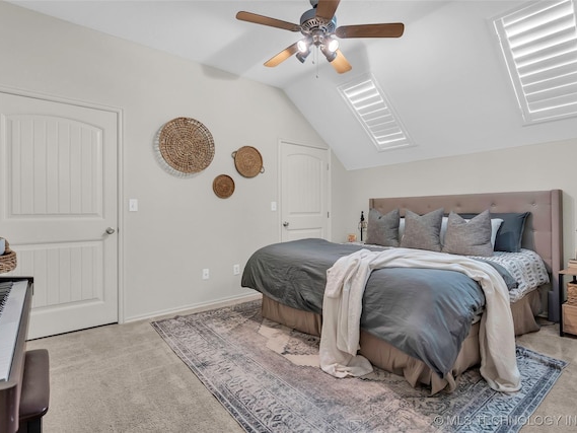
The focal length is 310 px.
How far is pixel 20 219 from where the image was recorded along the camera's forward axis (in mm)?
2573

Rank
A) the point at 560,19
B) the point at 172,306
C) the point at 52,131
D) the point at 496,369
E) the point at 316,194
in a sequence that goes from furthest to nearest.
the point at 316,194 > the point at 172,306 > the point at 52,131 > the point at 560,19 > the point at 496,369

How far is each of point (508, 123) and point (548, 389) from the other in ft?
7.89

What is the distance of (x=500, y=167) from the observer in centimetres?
327

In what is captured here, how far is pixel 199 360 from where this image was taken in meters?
2.20

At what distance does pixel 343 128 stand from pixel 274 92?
104cm

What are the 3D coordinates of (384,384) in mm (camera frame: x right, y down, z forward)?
(573, 999, 1850)

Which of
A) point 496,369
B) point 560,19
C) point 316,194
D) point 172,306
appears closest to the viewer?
point 496,369

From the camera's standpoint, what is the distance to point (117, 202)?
3007 millimetres

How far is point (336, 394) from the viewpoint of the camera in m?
1.75

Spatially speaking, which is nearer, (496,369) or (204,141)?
(496,369)

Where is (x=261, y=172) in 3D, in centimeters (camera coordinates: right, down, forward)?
(-34, -55, 397)

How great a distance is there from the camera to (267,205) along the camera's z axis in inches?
159

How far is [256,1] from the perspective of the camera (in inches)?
96.8

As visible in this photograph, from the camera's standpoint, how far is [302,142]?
4.42 metres

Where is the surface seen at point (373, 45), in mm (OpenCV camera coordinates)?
(842, -1691, 3074)

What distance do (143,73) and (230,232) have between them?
6.14 feet

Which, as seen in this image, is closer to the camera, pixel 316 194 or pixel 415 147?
pixel 415 147

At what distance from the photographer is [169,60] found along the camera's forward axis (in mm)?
3283

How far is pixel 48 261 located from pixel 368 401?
108 inches

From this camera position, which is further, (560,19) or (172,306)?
(172,306)

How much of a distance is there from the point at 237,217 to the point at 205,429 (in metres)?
2.48

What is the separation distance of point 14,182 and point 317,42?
2.62 metres
